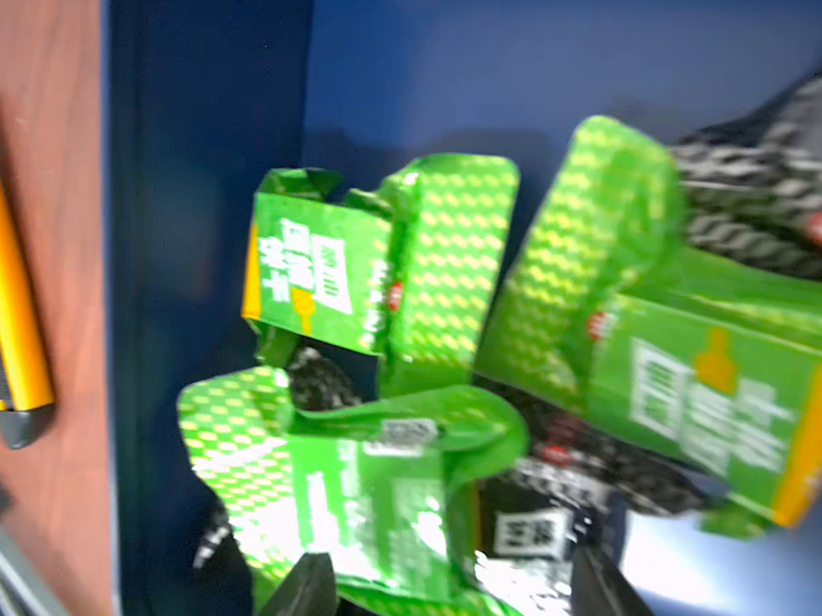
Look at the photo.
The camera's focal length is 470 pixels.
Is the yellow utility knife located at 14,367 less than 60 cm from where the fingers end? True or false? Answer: True
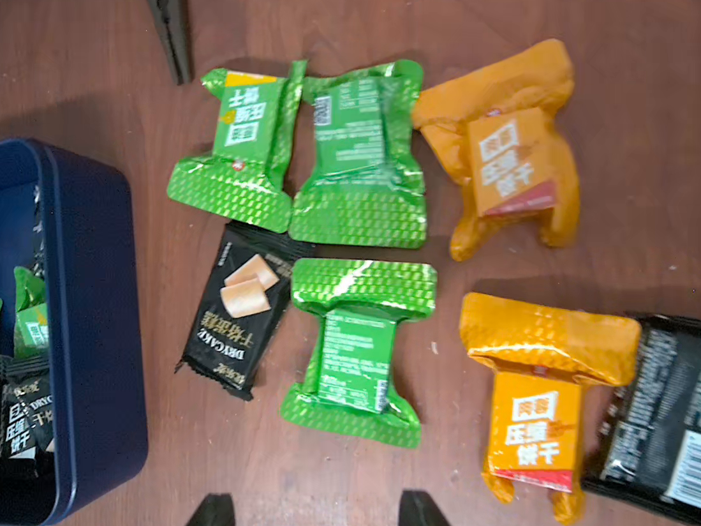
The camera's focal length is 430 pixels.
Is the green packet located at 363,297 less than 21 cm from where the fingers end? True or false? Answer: True
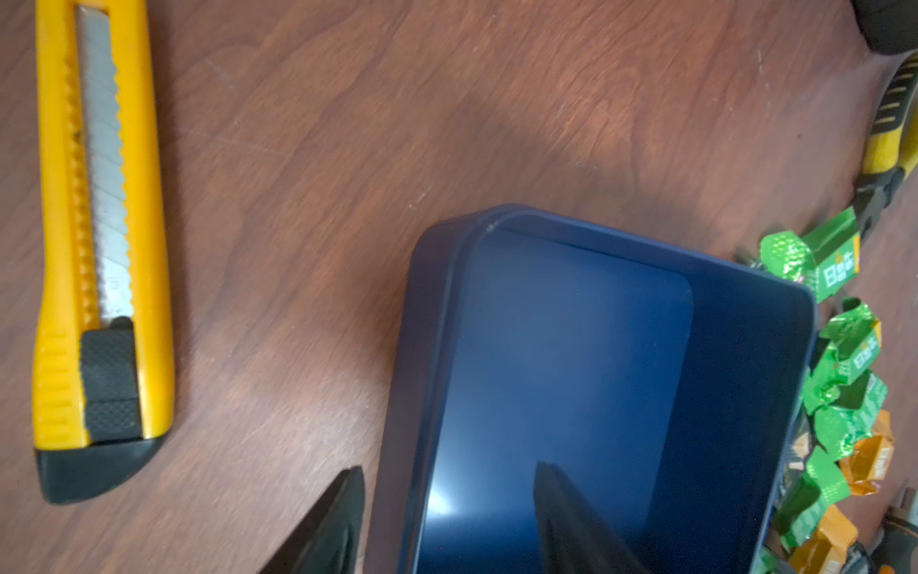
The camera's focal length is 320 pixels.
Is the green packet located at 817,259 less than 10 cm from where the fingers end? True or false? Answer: False
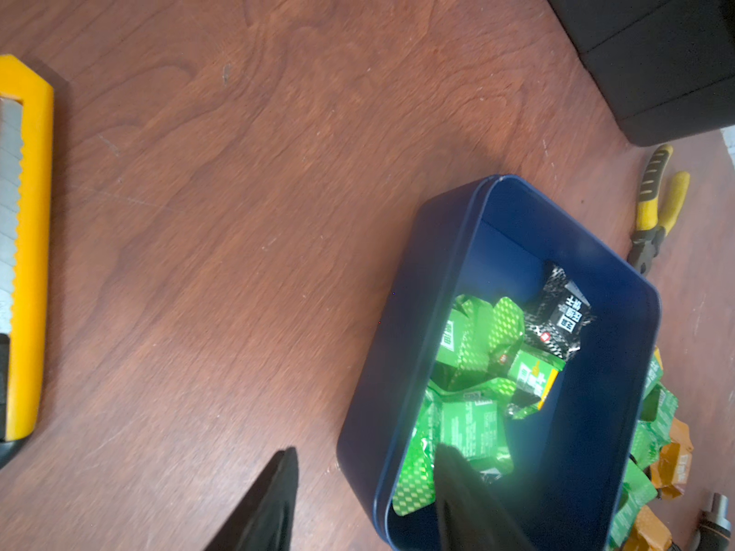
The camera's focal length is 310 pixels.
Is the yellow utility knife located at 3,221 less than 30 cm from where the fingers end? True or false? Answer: True
